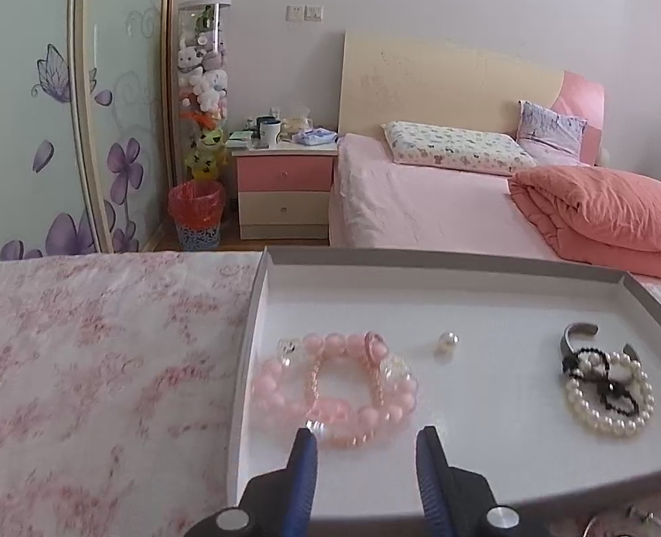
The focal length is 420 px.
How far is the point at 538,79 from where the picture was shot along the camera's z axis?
1869 mm

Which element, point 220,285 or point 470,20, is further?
point 470,20

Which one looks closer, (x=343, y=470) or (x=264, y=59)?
(x=343, y=470)

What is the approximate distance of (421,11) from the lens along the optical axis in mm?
1781

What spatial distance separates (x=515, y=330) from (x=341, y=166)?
153.6 cm

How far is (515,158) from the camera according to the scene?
1651mm

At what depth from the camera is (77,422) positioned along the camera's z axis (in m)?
0.20

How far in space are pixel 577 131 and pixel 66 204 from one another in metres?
2.34

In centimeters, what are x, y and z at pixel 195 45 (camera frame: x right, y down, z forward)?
(-62.7, -104.2, 166.0)

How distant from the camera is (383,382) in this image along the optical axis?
0.737 ft

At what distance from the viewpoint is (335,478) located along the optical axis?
176 mm

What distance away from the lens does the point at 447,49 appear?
1.83 m

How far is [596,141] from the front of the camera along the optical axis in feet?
6.44

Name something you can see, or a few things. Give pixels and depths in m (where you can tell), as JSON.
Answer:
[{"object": "silver cuff", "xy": [576, 334], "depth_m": 0.278}, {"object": "small pearl earring", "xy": [447, 341], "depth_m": 0.255}, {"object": "white pearl bracelet", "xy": [613, 402]}, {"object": "pink bed", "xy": [436, 209], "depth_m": 1.302}]

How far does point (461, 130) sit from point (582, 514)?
200.9cm

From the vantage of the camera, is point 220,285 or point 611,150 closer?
point 220,285

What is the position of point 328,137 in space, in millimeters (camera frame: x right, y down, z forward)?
(-16, -619, 1908)

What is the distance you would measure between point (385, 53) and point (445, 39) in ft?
1.08
